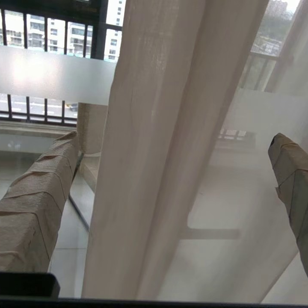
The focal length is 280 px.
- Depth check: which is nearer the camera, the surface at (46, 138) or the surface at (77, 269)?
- The surface at (77, 269) is closest.
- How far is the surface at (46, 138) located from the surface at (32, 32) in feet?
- About 2.3 feet apart.
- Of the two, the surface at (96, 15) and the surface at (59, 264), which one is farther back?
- Farther: the surface at (96, 15)
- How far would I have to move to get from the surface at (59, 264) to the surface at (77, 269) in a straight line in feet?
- roughly 0.3 feet
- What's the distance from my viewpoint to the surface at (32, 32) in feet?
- Depth: 5.7 feet.
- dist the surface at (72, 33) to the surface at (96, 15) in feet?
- That's roughly 0.6 feet.
